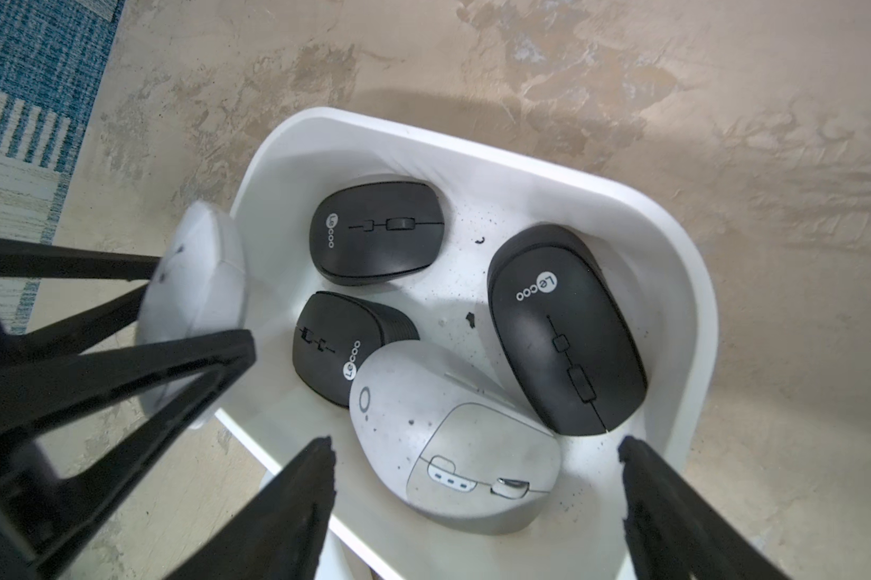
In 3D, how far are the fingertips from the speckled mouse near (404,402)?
The speckled mouse near (404,402) sits 3 in from the gripper's fingertips.
